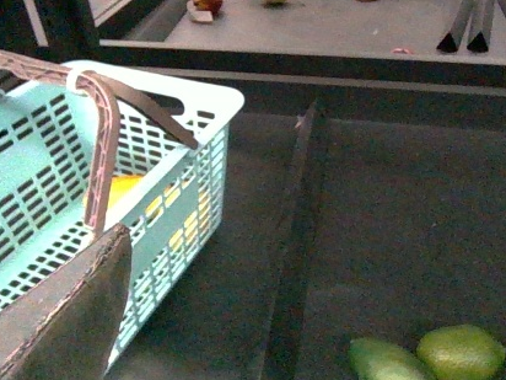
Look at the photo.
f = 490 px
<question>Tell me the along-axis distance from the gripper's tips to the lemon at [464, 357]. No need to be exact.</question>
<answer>21 centimeters</answer>
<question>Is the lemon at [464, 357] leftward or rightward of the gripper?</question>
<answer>right</answer>
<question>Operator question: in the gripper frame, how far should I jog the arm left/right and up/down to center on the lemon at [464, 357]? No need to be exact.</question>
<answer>right by 15 centimeters and down by 34 centimeters</answer>
